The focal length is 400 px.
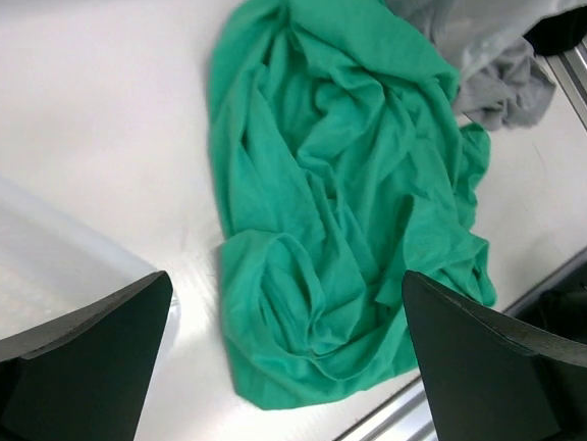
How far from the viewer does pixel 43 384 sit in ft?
0.240

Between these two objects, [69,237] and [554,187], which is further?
[554,187]

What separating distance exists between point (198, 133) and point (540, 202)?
1.444 ft

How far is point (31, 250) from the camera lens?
12.87 inches

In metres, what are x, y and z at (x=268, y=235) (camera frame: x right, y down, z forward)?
(-0.022, 0.013, 0.354)

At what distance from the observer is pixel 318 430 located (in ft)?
1.194

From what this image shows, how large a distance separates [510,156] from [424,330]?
47.8cm

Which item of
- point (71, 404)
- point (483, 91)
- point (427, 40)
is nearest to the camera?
point (71, 404)

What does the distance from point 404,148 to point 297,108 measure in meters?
0.114

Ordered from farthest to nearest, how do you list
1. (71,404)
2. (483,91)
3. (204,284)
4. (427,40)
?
(483,91)
(427,40)
(204,284)
(71,404)

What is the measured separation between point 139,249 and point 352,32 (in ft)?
0.907

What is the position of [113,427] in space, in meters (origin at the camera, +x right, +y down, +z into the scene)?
(-0.047, 0.054, 0.102)

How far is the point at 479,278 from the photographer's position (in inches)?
16.95

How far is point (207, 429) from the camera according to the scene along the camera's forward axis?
0.336 m

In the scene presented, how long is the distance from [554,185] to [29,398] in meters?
0.621

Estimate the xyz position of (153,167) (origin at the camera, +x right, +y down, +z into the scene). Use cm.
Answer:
(-13.2, -4.9, 37.5)

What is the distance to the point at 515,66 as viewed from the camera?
517mm

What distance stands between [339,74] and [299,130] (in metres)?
0.065

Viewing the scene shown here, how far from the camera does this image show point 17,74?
1.174 feet

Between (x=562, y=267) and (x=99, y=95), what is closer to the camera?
(x=99, y=95)

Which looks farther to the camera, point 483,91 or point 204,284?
point 483,91

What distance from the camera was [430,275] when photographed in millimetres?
403

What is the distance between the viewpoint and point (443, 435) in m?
0.110
